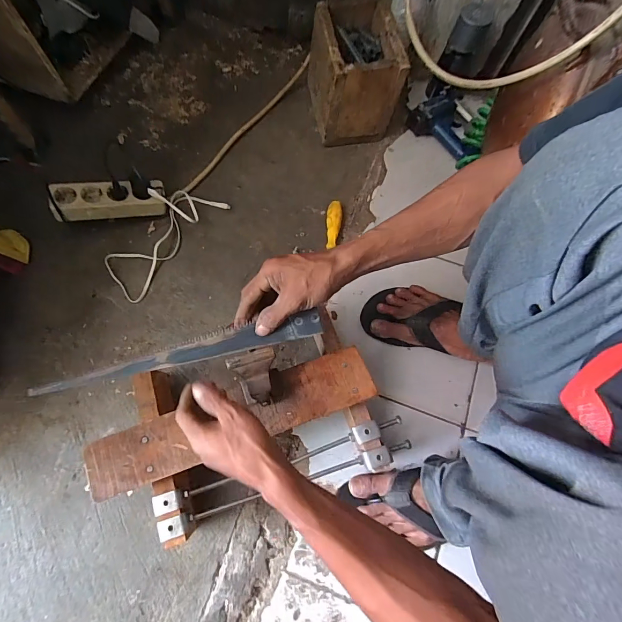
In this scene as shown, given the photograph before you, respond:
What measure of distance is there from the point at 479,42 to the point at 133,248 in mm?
804

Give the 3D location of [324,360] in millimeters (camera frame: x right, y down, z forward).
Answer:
(17, 72, 501)

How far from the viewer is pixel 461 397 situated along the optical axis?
0.617 meters

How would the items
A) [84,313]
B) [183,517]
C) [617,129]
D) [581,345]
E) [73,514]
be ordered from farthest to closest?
[84,313] → [73,514] → [183,517] → [581,345] → [617,129]

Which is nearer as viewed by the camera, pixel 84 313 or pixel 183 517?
pixel 183 517

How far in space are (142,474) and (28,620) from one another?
302 millimetres

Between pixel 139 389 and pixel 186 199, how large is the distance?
1.279 feet

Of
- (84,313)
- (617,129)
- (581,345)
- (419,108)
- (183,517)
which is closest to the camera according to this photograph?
(617,129)

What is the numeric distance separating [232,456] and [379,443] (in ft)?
0.817

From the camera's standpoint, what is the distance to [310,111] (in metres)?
0.805

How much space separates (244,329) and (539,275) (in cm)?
29.2

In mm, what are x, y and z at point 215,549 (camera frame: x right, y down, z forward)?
(-152, 372, 513)

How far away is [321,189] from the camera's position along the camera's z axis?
759 mm

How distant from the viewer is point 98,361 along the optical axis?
1.903ft

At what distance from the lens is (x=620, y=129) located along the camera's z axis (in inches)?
9.05

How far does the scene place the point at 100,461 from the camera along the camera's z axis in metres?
0.437

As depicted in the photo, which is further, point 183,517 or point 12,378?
point 12,378

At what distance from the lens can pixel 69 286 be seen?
60.6cm

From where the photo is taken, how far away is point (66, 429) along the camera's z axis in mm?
541

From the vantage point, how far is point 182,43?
82.4 cm

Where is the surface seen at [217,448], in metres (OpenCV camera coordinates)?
(-0.094, 0.136, 0.329)

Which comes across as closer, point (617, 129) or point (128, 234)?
point (617, 129)

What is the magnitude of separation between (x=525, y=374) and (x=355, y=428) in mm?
224
